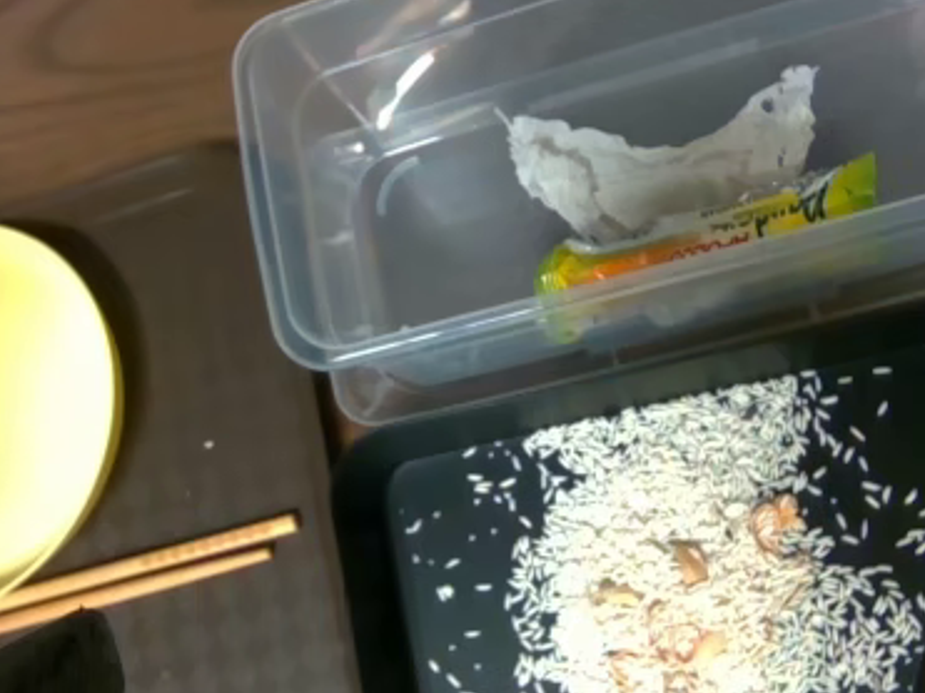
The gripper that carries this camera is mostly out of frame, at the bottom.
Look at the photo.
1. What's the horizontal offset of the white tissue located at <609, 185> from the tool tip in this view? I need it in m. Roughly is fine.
It comes to 0.04 m right.
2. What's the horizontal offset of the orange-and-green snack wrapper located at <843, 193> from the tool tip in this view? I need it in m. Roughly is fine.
It comes to 0.13 m right.
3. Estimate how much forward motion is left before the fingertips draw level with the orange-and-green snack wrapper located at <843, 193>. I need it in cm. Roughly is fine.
About 25 cm, forward only.
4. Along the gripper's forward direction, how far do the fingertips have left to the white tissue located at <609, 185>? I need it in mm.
About 265 mm along the axis.
